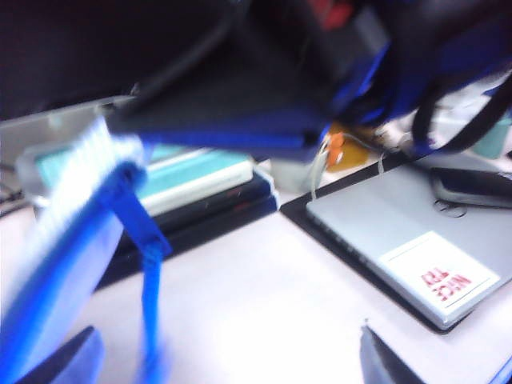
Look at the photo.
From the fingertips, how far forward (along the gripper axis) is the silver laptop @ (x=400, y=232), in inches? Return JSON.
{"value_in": 12.2}

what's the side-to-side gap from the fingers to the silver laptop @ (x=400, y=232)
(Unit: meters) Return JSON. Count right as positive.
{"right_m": 0.177}

